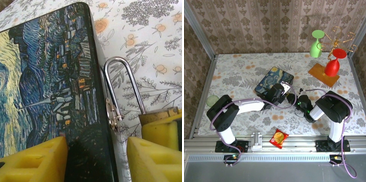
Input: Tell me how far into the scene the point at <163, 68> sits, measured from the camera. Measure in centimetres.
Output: Around 18.4 cm.
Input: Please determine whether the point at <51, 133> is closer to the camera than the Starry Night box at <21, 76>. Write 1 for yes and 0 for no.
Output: 1
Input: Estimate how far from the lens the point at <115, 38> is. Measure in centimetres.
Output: The point at <115, 38> sits about 22.7 cm away.
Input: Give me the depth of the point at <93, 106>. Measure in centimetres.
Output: Its depth is about 10.1 cm.
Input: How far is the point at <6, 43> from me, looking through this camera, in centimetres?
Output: Its depth is about 16.0 cm.
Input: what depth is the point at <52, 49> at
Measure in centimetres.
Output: I'd say 13.5 cm.
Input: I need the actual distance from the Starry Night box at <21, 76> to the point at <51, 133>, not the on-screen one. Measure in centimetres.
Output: It's about 6.4 cm.
